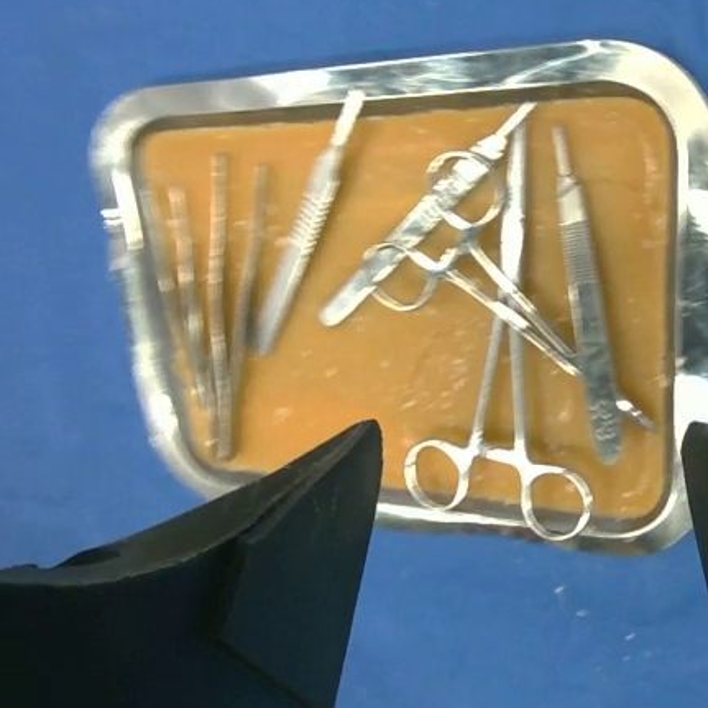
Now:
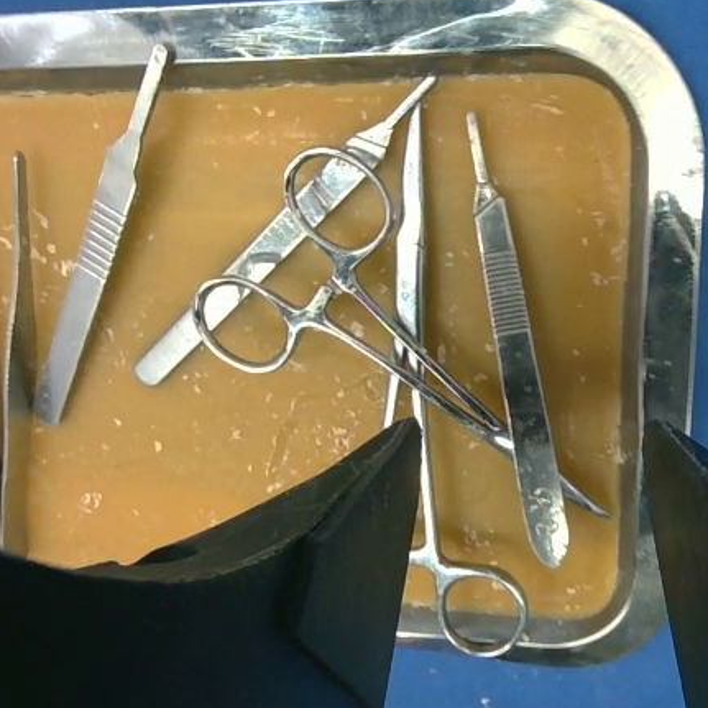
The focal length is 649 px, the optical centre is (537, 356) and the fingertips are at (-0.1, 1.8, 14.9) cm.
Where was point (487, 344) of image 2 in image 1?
[564, 293]
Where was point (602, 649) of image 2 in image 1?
[649, 541]
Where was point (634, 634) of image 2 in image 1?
[675, 530]
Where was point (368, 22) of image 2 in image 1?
[490, 67]
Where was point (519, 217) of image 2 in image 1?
[591, 199]
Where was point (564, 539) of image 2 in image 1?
[620, 446]
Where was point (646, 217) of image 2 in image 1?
[679, 197]
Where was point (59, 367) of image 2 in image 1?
[270, 313]
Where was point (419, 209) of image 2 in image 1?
[522, 195]
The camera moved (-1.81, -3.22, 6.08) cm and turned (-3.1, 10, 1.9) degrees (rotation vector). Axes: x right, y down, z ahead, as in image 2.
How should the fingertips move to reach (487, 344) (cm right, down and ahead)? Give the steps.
Same point in image 1: (564, 293)
Lens distortion: small
Corrected for the turn = (564, 293) rotated by (3.1, -10, -1.9) degrees = (447, 258)
Parallax in y = 258 − 344 = -86 px
Pixels from centre = 258 − 356 = -98 px
Depth = (focal length × move down − pixels from centre × move ahead) / parallax = (649 × (-3.22) − (-98) × 6.08) / (-86) = (-2089.78 − (-595.84)) / (-86) = -1493.94 / (-86) = 17.4 cm
Right of the camera = (x − centre x) × depth / focal length = (487 − 537) × 17.4 / 649 = -1.3 cm
Down from the camera = (y − centre y) × depth / focal length = (344 − 356) × 17.4 / 649 = -0.3 cm
Offset = (right, down, depth) − fingertips = (-1.3, -0.3, 17.4) − (-0.1, 1.8, 14.9) = (-1.2, -2.1, 2.5) cm
If I closed now, would that point be between the fingertips? no
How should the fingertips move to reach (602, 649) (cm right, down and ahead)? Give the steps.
Same point in image 1: (649, 541)
Lens distortion: small
Corrected for the turn = (649, 541) rotated by (3.1, -10, -1.9) degrees = (539, 499)
Parallax in y = 499 − 649 = -150 px
Pixels from centre = 499 − 356 = 143 px
Depth = (focal length × move down − pixels from centre × move ahead) / parallax = (649 × (-3.22) − 143 × 6.08) / (-150) = (-2089.78 − 869.44) / (-150) = -2959.22 / (-150) = 19.7 cm
Right of the camera = (x − centre x) × depth / focal length = (602 − 537) × 19.7 / 649 = 2.0 cm
Down from the camera = (y − centre y) × depth / focal length = (649 − 356) × 19.7 / 649 = 8.9 cm
Offset = (right, down, depth) − fingertips = (2.0, 8.9, 19.7) − (-0.1, 1.8, 14.9) = (2.1, 7.1, 4.8) cm
If I closed now, would that point be between the fingertips? no
